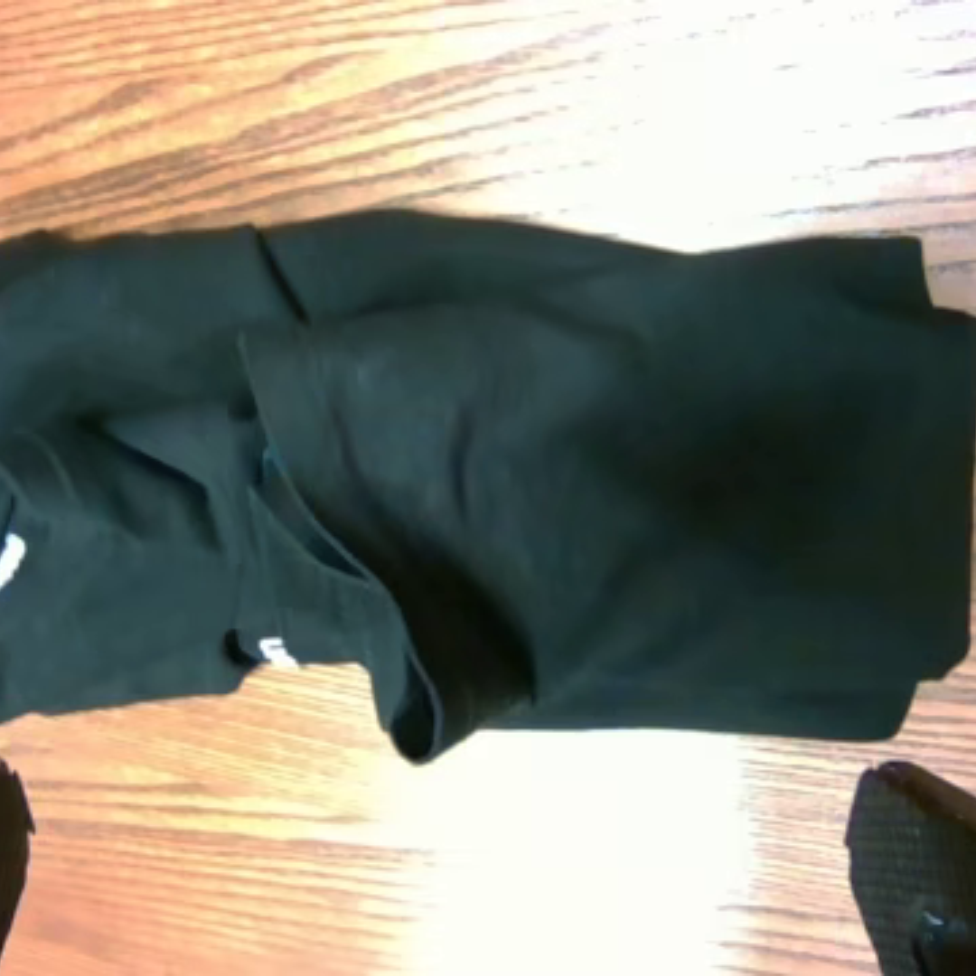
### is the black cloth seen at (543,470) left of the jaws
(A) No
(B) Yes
(A) No

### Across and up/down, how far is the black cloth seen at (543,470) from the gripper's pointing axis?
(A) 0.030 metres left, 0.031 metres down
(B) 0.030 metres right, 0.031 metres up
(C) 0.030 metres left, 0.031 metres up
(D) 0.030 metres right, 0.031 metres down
(D) 0.030 metres right, 0.031 metres down

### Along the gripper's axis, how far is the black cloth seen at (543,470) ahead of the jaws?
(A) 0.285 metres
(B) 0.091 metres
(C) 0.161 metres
(C) 0.161 metres

